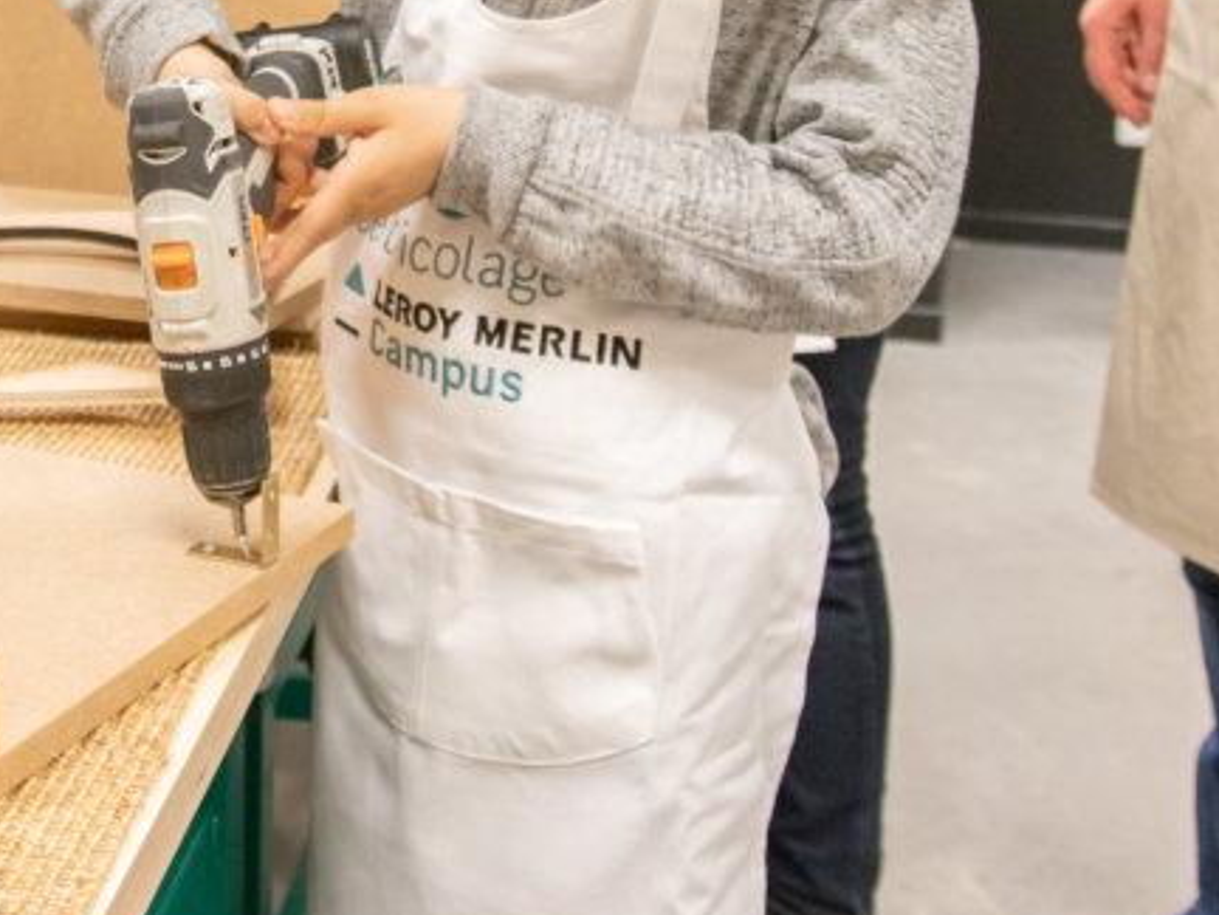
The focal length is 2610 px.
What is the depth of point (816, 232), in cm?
130.9
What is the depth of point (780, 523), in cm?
140.4
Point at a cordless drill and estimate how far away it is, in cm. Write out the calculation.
Pixel: (224, 247)
Edge pixels: (235, 543), (252, 35)
Size in pixels = √((252 - 235)² + (543 - 35)²) = 508 px
True size ≈ 25.8 cm
Depth = focal length · true size / size in pixels = 2610 · 25.8 / 508 = 132.6 cm
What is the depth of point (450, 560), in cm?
139.4
